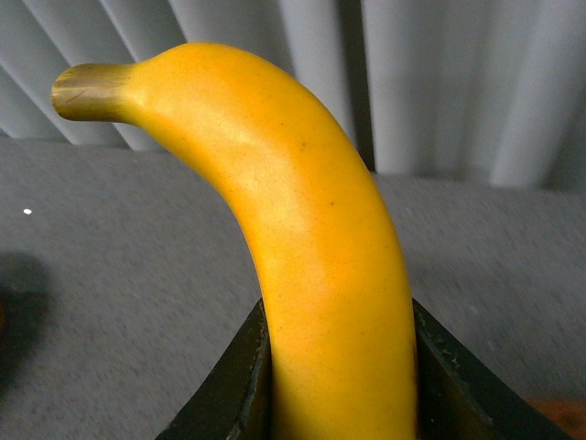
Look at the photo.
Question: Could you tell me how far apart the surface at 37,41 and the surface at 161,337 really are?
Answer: 15.5 inches

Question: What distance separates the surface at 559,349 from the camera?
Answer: 9.2 inches

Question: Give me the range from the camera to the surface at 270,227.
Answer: 3.1 inches

